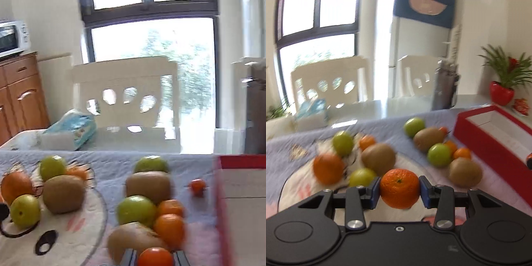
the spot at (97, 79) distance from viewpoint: 0.85 meters
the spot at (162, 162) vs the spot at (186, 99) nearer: the spot at (162, 162)
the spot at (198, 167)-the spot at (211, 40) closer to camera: the spot at (198, 167)
